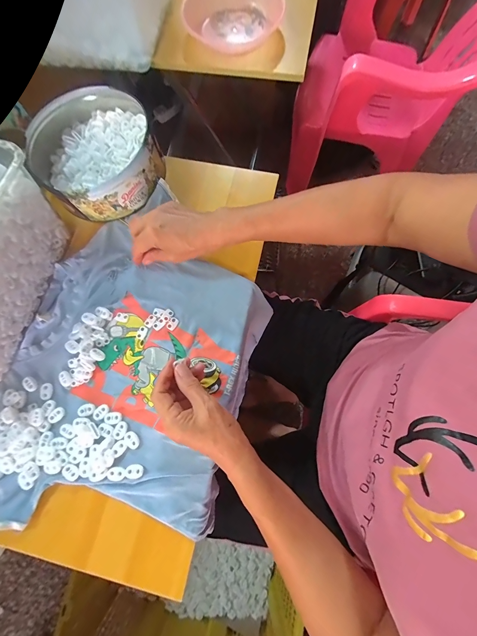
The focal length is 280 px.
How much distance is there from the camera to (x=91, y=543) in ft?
1.12

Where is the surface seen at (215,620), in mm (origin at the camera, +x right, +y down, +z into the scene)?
(-57, 751, 687)

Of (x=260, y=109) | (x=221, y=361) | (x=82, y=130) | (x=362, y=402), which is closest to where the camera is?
(x=362, y=402)

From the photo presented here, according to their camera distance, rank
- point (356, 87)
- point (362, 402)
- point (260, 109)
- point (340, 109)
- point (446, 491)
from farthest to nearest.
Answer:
1. point (260, 109)
2. point (340, 109)
3. point (356, 87)
4. point (362, 402)
5. point (446, 491)

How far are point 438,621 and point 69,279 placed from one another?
0.51 meters

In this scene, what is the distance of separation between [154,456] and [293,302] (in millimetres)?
350

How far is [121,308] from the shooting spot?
16.13 inches

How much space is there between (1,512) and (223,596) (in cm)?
64.9

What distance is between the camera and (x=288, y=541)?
287 millimetres

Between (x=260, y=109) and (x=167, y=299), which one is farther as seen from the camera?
(x=260, y=109)

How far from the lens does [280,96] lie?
0.95m

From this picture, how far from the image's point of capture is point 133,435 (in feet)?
1.19

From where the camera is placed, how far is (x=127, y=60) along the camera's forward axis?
52.5 centimetres

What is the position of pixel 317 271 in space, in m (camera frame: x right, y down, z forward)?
(0.268, -0.159, 0.942)

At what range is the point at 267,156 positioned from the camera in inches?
44.80

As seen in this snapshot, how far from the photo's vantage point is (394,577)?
0.630 feet

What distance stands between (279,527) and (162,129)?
1421 millimetres

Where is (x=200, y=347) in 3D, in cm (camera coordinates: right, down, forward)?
(-5.5, 4.2, 39.3)

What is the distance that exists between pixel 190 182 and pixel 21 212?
25.2cm

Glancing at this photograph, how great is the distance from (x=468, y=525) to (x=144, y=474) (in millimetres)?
323

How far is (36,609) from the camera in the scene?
0.76 metres

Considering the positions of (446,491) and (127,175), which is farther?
(127,175)

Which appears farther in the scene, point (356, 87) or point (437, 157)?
point (437, 157)
